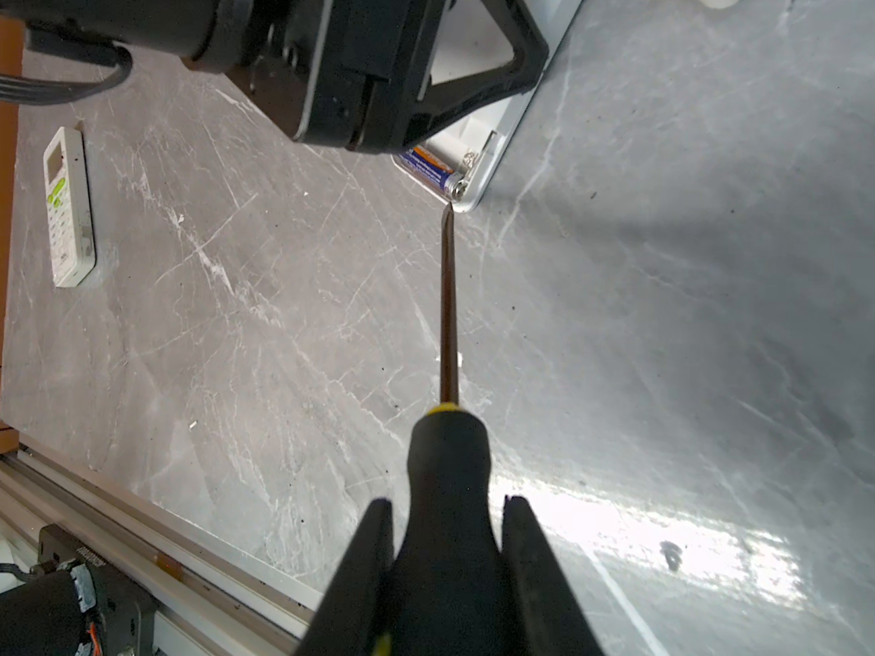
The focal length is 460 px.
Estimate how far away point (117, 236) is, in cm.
39.2
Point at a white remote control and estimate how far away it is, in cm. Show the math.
Pixel: (64, 157)
Opposite edges: (60, 128), (75, 284)
Size in pixels = √((75 − 60)² + (284 − 128)²) = 157 px
Real size ≈ 14.5 cm
Depth = focal length × real size ÷ size in pixels = 460 × 14.5 ÷ 157 = 42.5 cm
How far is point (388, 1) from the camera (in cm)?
10.2
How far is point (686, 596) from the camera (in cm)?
15.0
